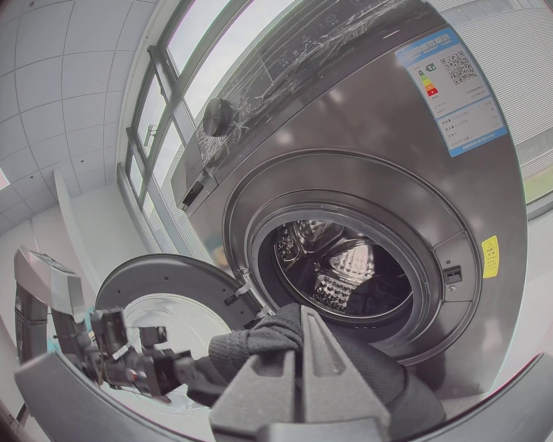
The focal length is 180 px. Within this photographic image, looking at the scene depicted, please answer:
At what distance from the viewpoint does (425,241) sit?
0.157 m

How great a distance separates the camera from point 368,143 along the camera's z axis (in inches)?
5.81

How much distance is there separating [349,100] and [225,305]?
423 mm

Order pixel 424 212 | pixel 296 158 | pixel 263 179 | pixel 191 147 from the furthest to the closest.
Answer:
pixel 191 147 > pixel 263 179 > pixel 296 158 > pixel 424 212

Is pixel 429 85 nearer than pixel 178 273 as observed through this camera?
Yes

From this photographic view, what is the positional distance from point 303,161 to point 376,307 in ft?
1.307

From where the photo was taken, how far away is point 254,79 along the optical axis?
0.182 m

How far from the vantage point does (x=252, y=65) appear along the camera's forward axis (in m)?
0.178

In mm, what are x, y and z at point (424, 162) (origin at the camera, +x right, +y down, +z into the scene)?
(134, -53, 124)

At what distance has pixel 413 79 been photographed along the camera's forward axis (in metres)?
0.098

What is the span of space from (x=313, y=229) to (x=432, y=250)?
451mm

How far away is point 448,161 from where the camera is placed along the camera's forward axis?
0.109m

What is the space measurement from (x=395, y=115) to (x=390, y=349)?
38.2 centimetres

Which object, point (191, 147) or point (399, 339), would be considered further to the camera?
point (191, 147)

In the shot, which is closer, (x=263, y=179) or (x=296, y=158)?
(x=296, y=158)

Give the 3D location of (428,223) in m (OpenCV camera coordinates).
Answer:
(0.158, 0.003, 0.147)

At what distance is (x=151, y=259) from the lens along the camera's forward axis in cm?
34.5

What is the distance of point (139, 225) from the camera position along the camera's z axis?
3150 mm

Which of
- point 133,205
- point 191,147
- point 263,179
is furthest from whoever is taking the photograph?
point 133,205

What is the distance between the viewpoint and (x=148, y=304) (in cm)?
32.9

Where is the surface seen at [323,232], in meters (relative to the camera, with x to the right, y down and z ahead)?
(0.157, 0.038, 0.576)

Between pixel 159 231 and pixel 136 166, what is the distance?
3.906 feet

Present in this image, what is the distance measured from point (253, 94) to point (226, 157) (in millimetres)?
106
